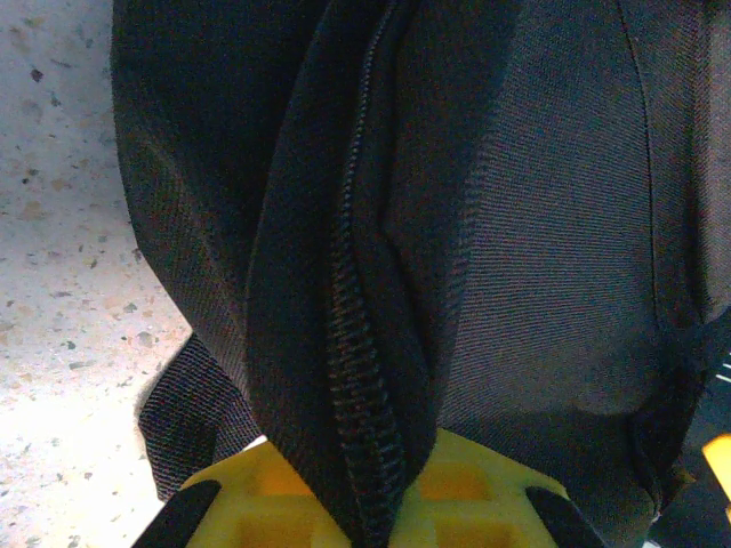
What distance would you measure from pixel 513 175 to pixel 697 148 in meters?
0.119

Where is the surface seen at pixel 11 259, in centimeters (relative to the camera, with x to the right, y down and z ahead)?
(-7.7, -0.3, 9.6)

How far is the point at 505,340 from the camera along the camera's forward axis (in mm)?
167

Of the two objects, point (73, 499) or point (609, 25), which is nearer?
point (73, 499)

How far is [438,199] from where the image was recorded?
0.073m

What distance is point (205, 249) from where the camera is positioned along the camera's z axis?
0.090 m

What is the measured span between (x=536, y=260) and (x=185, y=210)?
127 millimetres

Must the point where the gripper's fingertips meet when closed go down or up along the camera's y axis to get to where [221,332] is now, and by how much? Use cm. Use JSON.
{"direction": "up", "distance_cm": 2.1}

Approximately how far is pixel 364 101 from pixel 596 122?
5.27 inches

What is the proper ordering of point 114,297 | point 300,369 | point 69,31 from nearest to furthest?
point 300,369 < point 69,31 < point 114,297

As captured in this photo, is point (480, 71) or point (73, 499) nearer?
point (480, 71)

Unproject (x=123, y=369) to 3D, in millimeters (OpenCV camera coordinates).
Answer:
(-65, 26, 118)

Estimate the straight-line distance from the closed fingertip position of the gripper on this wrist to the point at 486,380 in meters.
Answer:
0.085

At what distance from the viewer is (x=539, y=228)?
0.165 meters

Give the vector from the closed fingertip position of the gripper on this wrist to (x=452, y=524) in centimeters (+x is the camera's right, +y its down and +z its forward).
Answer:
(1.0, -0.1, -3.5)

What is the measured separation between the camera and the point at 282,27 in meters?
0.099

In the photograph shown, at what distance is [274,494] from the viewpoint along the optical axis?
0.062 metres

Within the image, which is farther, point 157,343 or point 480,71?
point 157,343

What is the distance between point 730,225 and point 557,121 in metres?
0.128

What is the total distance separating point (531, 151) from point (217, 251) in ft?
0.390

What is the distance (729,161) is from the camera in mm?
207

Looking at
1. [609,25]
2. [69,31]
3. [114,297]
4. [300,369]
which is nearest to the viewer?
[300,369]

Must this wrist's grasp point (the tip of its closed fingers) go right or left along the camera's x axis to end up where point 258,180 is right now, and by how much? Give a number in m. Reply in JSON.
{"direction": "left", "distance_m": 0.024}

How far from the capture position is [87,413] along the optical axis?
11.5cm

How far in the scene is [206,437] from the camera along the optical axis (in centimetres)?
13.0

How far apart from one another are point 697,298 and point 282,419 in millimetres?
252

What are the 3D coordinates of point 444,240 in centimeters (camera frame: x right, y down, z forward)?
(1.3, -0.5, 7.1)
